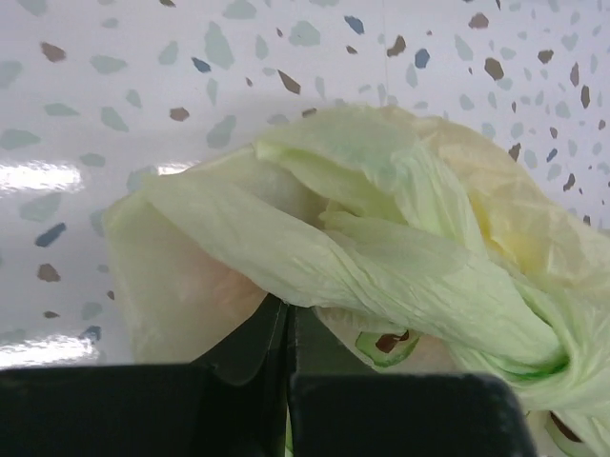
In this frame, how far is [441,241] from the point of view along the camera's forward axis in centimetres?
12.4

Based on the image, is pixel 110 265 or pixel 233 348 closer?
pixel 233 348

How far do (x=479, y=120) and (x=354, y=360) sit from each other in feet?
0.903

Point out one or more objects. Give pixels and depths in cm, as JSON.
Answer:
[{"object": "twisted ear", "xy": [319, 270], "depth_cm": 11.6}]

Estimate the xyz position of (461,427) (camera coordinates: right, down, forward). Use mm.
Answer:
(12, 16, 30)

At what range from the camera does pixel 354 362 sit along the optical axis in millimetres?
78

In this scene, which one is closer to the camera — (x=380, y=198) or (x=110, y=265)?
(x=380, y=198)

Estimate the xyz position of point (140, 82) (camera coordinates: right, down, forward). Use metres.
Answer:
(-0.094, -0.082, 0.203)

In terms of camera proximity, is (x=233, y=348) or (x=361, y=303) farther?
(x=361, y=303)

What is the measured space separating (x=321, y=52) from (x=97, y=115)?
14.0 cm

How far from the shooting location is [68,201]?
7.58 inches

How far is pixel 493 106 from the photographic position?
0.297m

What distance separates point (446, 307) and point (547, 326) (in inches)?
1.55

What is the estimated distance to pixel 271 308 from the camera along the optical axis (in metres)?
0.114

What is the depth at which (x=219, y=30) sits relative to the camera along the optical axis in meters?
0.217

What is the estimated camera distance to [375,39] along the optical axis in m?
0.255

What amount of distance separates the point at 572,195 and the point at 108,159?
0.374 metres

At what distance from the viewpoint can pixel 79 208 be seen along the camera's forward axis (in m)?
0.195
